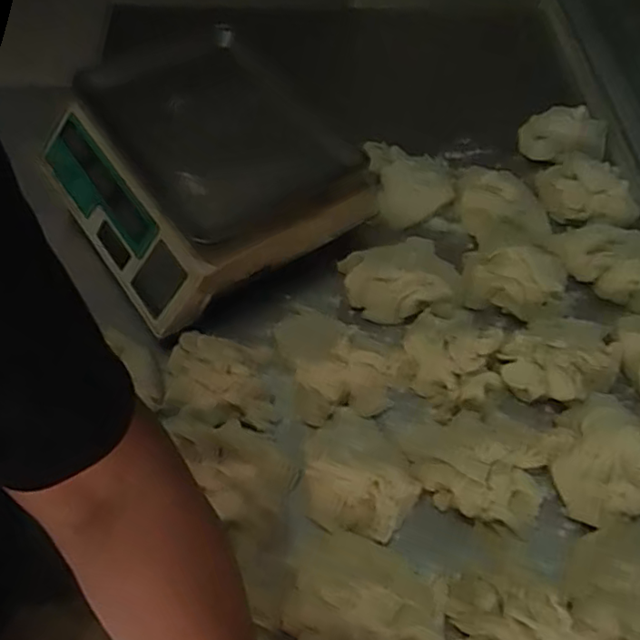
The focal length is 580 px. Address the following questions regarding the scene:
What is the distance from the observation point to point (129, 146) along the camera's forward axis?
27.82 inches

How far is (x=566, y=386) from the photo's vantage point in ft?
2.060

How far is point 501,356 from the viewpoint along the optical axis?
66.3cm

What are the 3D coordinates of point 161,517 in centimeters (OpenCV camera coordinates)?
(-8.8, 11.0, 32.4)

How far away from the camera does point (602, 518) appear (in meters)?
0.574

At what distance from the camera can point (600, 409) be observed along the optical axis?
592 millimetres

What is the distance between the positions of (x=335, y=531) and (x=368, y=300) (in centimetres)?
27.9

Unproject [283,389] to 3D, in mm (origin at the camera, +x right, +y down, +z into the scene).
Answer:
(-42, 81, 670)

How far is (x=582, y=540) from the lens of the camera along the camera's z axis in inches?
22.62

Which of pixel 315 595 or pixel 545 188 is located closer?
pixel 315 595

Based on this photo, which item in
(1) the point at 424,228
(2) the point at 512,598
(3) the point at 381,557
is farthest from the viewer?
(1) the point at 424,228

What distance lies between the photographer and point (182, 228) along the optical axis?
66.6 cm

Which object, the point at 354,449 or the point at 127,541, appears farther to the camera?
the point at 354,449

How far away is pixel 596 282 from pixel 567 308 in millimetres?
56

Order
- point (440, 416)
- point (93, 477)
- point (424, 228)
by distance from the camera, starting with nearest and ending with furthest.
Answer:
1. point (93, 477)
2. point (440, 416)
3. point (424, 228)

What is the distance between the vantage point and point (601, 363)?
65.4 centimetres

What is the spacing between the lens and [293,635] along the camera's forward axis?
1.734 ft

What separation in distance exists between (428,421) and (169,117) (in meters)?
0.486

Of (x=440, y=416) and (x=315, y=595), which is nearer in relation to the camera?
(x=315, y=595)

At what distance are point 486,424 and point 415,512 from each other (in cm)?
12.4

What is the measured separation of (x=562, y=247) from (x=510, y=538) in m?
0.394

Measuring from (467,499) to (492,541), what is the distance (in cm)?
5.8

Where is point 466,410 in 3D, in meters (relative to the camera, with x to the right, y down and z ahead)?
(0.164, 0.102, 0.647)
